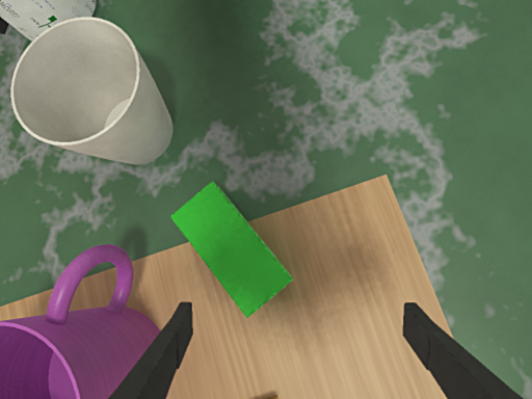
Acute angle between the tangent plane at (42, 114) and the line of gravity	7 degrees
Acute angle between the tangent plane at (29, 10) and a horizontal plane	90 degrees
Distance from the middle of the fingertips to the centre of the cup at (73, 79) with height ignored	17.7 centimeters
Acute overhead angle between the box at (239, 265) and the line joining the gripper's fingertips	51 degrees
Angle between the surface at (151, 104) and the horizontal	82 degrees
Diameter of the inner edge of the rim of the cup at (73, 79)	7.5 centimeters
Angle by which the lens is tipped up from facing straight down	14 degrees
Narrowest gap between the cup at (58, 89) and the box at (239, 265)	4.6 centimeters
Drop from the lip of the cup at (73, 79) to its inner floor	7.6 centimeters
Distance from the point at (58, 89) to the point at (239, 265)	16.6 centimeters
